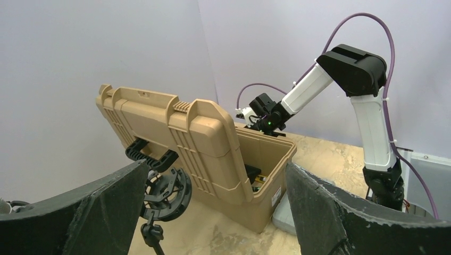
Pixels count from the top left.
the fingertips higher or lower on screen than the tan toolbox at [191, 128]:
Lower.
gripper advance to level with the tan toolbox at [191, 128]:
17.4cm.
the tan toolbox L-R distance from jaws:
Left by 5.4cm.
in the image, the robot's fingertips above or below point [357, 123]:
Below.
